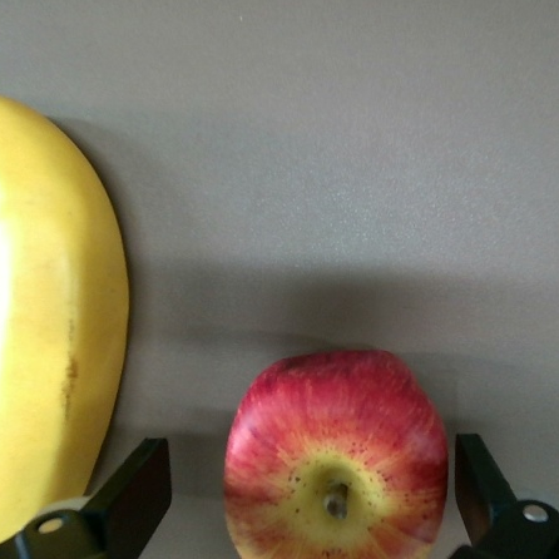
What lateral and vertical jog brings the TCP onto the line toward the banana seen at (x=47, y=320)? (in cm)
Move 8.4 cm left and 4.5 cm up to align with the banana seen at (x=47, y=320).
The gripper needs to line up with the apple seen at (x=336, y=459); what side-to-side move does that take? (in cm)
It's 0.8 cm right.
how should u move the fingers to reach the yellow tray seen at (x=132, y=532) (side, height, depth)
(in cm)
There isn't a yellow tray in this view.
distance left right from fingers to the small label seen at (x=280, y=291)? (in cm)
I can't see the small label here.
